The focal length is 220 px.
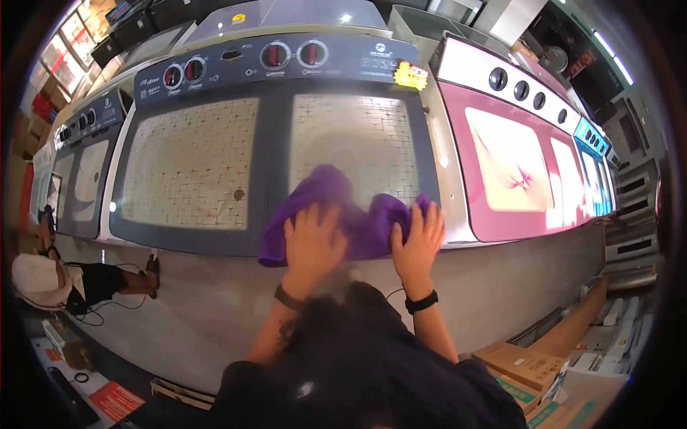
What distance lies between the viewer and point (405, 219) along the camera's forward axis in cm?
40.9

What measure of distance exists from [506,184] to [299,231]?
1.688ft

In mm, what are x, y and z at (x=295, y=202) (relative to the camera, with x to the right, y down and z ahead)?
(-78, -14, 408)

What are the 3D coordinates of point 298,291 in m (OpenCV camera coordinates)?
(-0.066, 0.139, 0.352)

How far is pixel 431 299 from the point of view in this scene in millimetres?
372

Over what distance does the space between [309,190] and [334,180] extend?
5.1cm

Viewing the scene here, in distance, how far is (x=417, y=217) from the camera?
1.344 ft

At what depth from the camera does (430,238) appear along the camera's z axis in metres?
0.41

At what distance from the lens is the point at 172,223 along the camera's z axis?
1.269 ft

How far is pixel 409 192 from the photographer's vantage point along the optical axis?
1.474 feet

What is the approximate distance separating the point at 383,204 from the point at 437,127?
0.28 m

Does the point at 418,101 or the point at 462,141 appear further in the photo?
the point at 418,101

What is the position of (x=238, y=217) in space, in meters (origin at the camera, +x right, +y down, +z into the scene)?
(-0.196, 0.015, 0.407)

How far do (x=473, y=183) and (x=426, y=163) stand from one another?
12.2 centimetres

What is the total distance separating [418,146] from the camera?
47.9 cm

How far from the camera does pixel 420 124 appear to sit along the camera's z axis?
1.589 ft

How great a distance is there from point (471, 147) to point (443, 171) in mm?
99

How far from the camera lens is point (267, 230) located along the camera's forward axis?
386mm

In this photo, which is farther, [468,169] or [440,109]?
[440,109]

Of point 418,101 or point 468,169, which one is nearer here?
point 468,169

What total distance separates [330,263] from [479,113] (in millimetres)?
550
